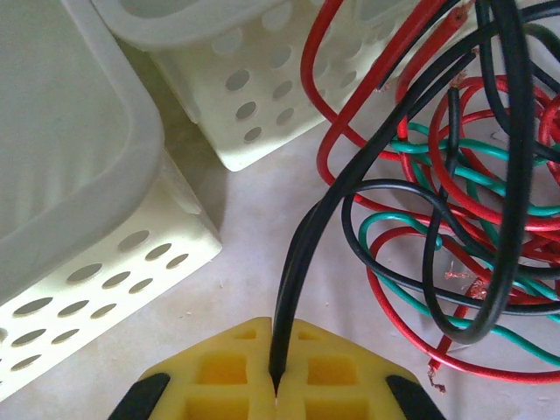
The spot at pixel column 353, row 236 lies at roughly 0.118m from the camera.
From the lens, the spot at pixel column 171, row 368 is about 0.066m away.
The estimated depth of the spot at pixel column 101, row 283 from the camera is 0.094m.
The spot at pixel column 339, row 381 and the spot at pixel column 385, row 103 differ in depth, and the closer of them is the spot at pixel column 339, row 381.
